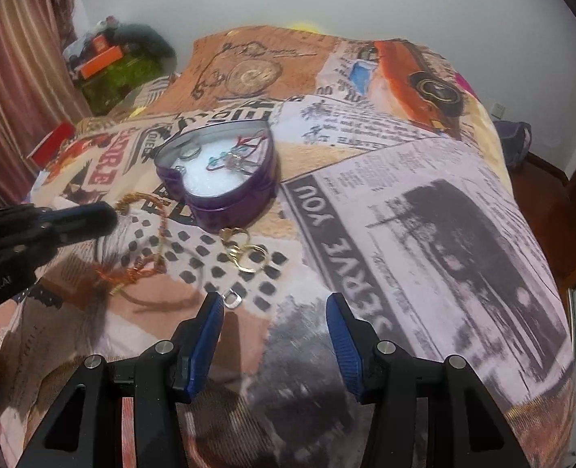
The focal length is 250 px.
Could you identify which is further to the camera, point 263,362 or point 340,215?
point 340,215

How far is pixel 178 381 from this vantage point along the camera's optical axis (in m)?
0.06

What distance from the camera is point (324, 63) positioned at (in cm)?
44.9

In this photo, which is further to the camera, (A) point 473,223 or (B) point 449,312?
(A) point 473,223

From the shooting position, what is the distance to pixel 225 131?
20.4cm

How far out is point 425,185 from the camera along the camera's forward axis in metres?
0.18

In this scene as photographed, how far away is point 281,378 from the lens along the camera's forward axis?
0.10 meters

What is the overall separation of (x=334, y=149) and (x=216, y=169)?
10.4 centimetres

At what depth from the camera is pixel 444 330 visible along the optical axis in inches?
4.18

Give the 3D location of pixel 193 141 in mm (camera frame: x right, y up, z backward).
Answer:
(-83, 83, -202)

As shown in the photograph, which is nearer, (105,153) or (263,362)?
(263,362)

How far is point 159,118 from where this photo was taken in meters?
0.44

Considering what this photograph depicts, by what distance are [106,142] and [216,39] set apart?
0.47 m

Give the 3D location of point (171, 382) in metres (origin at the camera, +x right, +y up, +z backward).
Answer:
(-0.035, -0.045, -0.060)

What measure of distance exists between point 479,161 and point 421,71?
17.01 inches

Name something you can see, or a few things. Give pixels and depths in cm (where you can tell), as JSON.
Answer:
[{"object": "tin", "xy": [235, 203], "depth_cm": 15.6}, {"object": "curtain", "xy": [9, 71]}, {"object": "bracelet", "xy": [134, 272]}, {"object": "printed newspaper-pattern cloth", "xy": [422, 221], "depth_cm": 15.7}]

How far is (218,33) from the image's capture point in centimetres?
52.5

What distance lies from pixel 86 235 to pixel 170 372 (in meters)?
0.10
